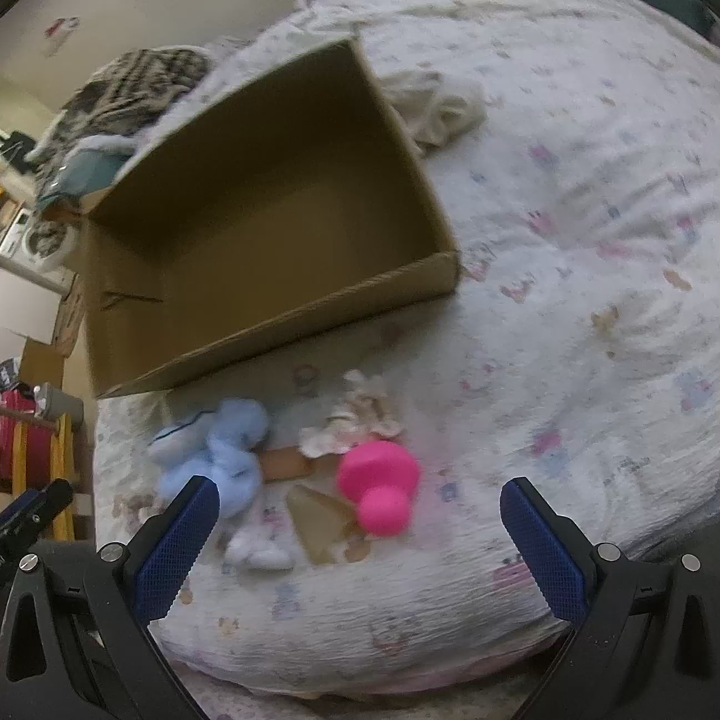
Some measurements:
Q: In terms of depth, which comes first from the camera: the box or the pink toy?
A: the pink toy
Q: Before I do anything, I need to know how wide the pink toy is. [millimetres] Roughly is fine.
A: 42 mm
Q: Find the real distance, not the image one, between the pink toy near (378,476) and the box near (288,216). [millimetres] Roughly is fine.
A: 227 mm
